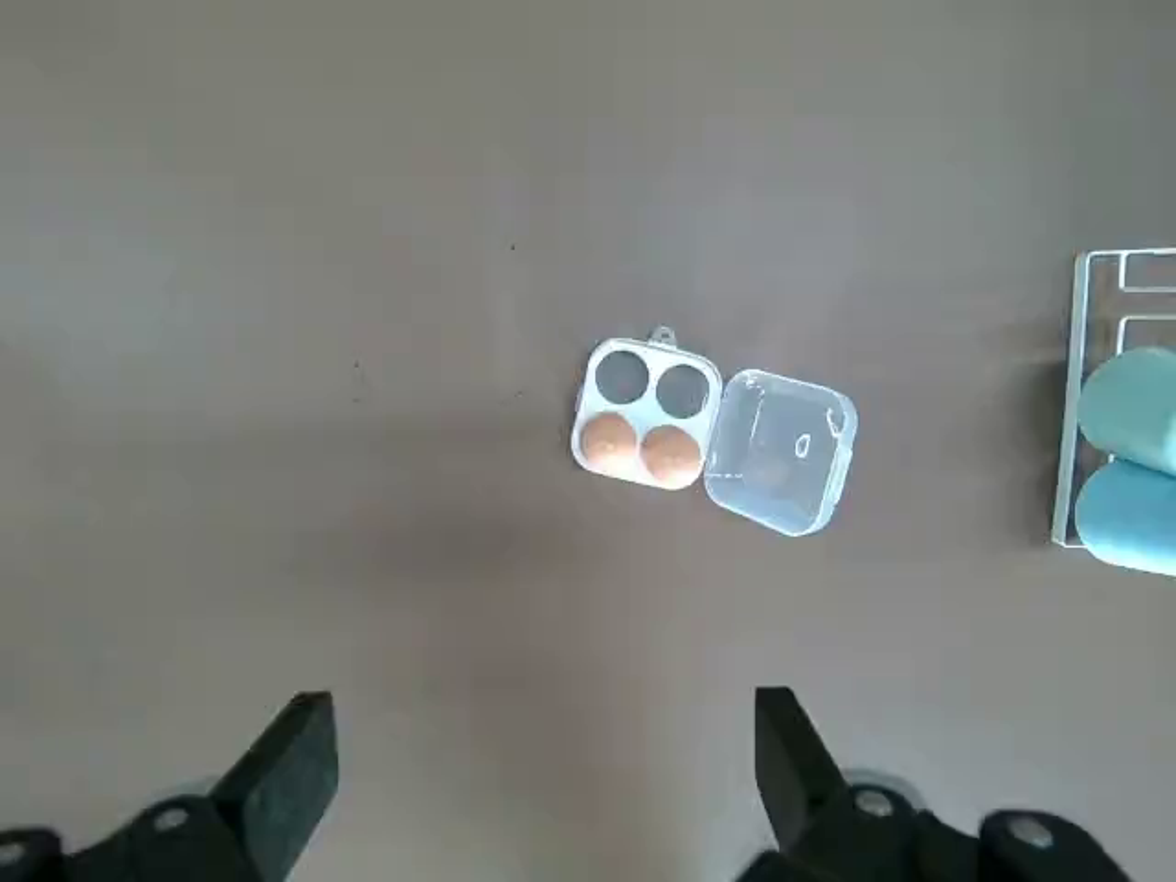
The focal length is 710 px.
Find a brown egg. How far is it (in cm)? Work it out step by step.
Location: (671, 454)
Opposite edges: (648, 433), (694, 479)
Size in pixels = √((694 - 648)² + (479 - 433)²) = 65 px
Physical size ≈ 4.8 cm
Distance = focal length × physical size / size in pixels = 710 × 4.8 / 65 = 52.4 cm
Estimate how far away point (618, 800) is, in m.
0.616
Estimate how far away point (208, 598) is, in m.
0.605
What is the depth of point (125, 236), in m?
0.566
